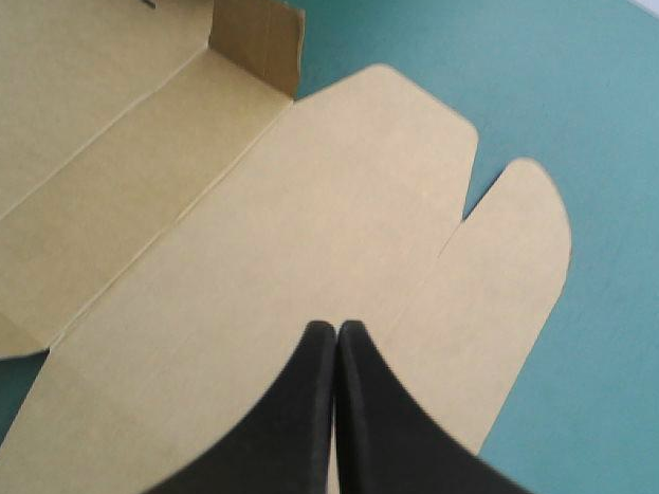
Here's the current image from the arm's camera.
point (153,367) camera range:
37 centimetres
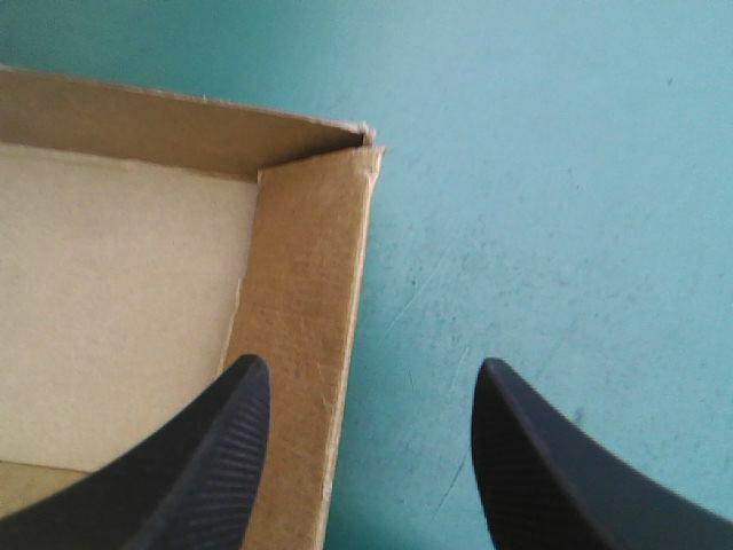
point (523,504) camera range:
9 centimetres
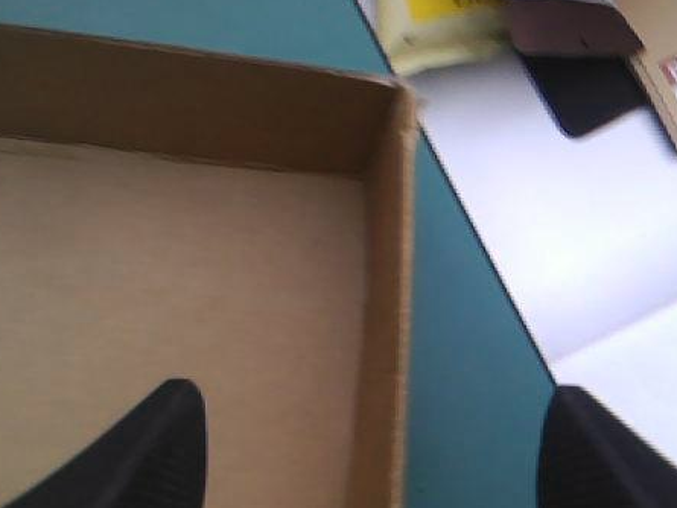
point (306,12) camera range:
36 centimetres
